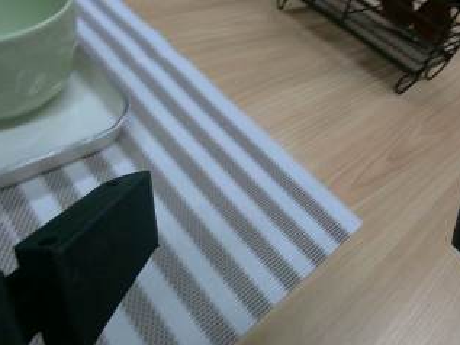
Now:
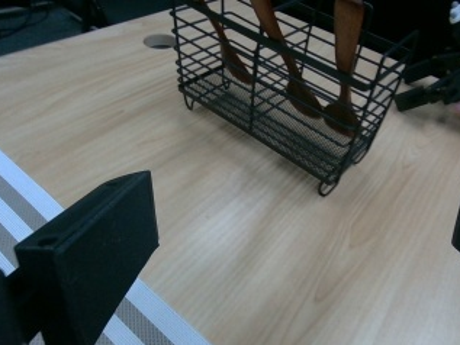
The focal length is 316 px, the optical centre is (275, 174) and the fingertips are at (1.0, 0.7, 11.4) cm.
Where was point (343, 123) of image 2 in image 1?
[435, 23]
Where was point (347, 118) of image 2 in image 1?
[441, 14]
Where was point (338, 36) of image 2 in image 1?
out of view
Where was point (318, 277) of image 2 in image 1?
[392, 145]
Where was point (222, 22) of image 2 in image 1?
out of view
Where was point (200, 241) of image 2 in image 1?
[290, 96]
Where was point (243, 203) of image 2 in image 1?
[326, 81]
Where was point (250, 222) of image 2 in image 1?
[332, 95]
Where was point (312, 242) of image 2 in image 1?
[388, 121]
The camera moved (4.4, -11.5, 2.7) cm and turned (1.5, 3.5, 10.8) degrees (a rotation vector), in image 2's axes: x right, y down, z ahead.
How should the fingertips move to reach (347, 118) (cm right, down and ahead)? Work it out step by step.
In image 1: (441, 14)
Lens distortion: small
Corrected for the turn = (441, 14) rotated by (-1.5, -3.5, -10.8) degrees = (385, 3)
Shift in y = 3 − 118 = -115 px
Pixels from centre = 3 − 174 = -171 px
Depth = (focal length × move down − pixels from centre × move ahead) / shift = (316 × (-11.5) − (-171) × 2.7) / (-115) = (-3634 − (-461.7)) / (-115) = -3172.3 / (-115) = 27.6 cm
Right of the camera = (x − centre x) × depth / focal length = (347 − 275) × 27.6 / 316 = 6.3 cm
Down from the camera = (y − centre y) × depth / focal length = (118 − 174) × 27.6 / 316 = -4.9 cm
From the fingertips = (right, down, depth) − fingertips = (6.3, -4.9, 27.6) − (1.0, 0.7, 11.4) = (5.3, -5.6, 16.2) cm
If I closed now, would that point be between the fingertips? no
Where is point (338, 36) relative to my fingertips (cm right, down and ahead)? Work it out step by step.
In image 1: out of view, so can't triangulate
Depth ≈ 17.7 cm
Right of the camera = (x − centre x) × depth / focal length = (338 − 275) × 17.7 / 316 = 3.5 cm
Down from the camera = (y − centre y) × depth / focal length = (36 − 174) × 17.7 / 316 = -7.7 cm
From the fingertips = (right, down, depth) − fingertips = (3.5, -7.7, 17.7) − (1.0, 0.7, 11.4) = (2.5, -8.4, 6.3) cm
If I closed now, would that point be between the fingertips? no
